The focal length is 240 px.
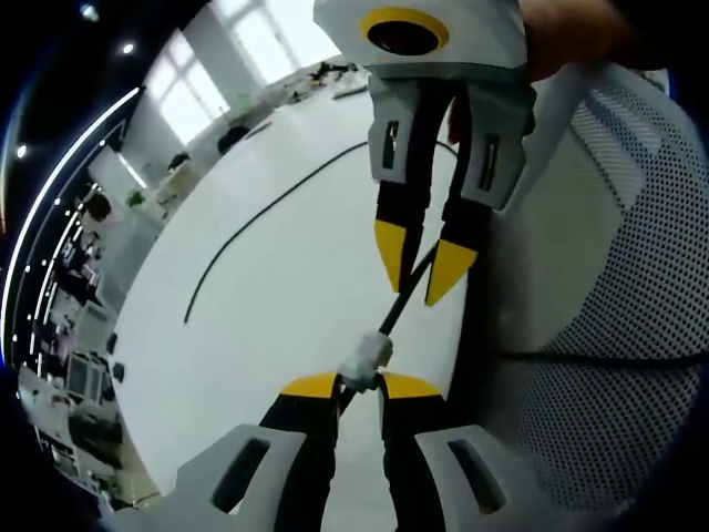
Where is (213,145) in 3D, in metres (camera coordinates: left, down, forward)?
(1.060, -0.897, 1.307)

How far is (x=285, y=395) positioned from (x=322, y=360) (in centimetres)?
15.9

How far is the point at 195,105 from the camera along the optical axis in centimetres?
215.2

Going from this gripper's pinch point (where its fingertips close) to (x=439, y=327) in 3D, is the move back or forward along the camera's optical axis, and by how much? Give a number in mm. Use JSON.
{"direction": "forward", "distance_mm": 97}

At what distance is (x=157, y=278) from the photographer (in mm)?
535

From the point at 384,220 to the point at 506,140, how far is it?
77mm

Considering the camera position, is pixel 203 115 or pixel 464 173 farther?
pixel 203 115

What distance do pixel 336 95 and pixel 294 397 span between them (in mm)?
1127

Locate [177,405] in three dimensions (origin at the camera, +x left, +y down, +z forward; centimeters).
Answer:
(30.8, 23.4, 25.9)

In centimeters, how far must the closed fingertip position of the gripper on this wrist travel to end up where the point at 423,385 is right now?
3.6

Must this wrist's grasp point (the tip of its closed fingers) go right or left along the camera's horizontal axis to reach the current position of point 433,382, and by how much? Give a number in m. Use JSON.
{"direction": "right", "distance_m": 0.064}

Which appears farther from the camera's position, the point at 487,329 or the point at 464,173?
the point at 487,329

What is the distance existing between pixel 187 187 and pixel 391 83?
158.24 inches

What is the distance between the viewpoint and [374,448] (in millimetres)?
167

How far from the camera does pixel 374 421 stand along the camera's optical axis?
0.18 metres

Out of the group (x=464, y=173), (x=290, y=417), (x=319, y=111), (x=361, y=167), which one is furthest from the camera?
(x=319, y=111)

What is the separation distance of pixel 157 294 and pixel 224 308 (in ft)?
1.24

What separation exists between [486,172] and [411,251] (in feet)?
0.20

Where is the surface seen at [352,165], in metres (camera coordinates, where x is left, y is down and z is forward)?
(0.010, -0.201, 0.429)

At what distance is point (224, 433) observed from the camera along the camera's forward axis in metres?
0.21

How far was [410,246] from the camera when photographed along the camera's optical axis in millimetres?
129

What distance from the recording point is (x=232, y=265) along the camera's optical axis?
1.288 ft

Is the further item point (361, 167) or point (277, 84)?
point (277, 84)

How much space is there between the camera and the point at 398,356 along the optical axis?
211mm

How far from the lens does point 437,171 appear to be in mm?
338

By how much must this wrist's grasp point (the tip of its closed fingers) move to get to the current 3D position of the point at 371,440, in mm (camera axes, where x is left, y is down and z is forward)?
(-9, 99, 57)

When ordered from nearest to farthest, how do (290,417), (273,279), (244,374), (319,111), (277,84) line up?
(290,417) < (244,374) < (273,279) < (319,111) < (277,84)
